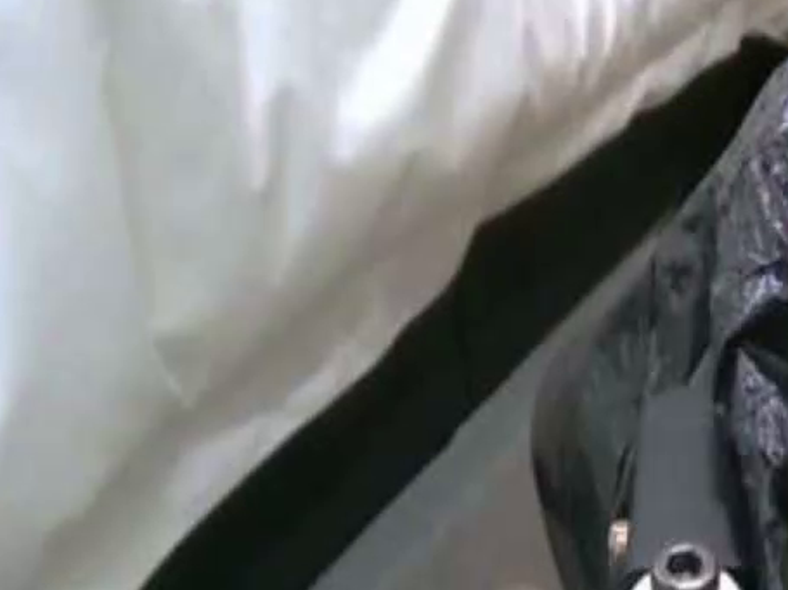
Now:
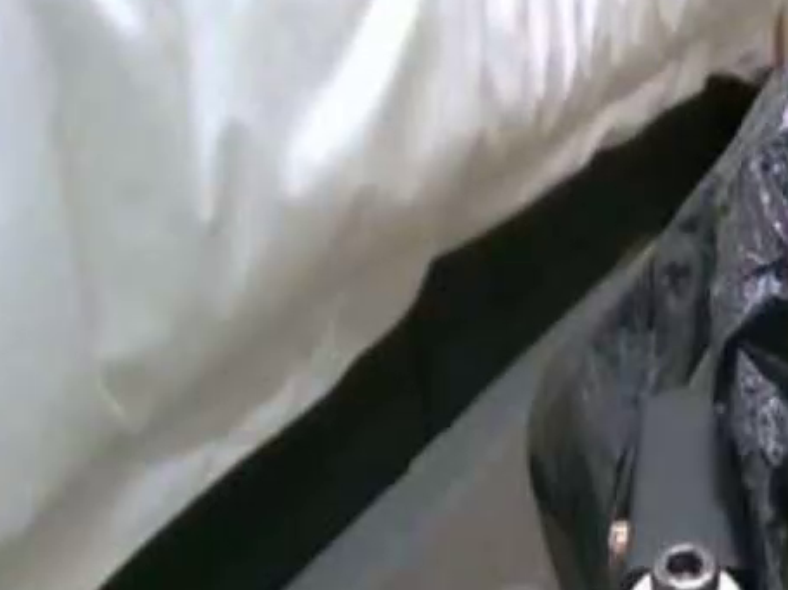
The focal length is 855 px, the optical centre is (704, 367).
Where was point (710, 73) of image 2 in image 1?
[744, 33]
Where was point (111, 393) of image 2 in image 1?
[167, 367]
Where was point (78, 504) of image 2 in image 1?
[136, 481]
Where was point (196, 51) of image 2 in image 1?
[245, 10]
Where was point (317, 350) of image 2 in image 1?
[366, 320]
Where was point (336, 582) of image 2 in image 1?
[385, 555]
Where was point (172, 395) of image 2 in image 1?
[225, 368]
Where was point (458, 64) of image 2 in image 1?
[502, 24]
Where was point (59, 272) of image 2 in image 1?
[114, 242]
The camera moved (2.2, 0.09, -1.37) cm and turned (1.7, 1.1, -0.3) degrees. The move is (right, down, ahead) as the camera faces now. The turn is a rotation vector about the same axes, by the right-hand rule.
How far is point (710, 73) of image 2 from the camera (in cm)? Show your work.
In image 1: (744, 33)
Lens distortion: small, but non-square pixels can throw off triangulation
Estimated depth: about 101.4 cm
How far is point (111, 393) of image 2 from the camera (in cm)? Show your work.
In image 1: (167, 367)
Lens distortion: small
Corrected for the turn = (167, 367) rotated by (-1.7, -1.1, 0.3) degrees = (144, 390)
Disparity in x = 144 - 111 = 33 px
Pixels from centre = 144 - 704 = -560 px
Depth = (focal length * move right - pixels from centre * move ahead) / disparity = (855 * 2.2 - (-560) * (-1.37)) / 33 = (1881 - 767.2) / 33 = 1113.8 / 33 = 33.8 cm
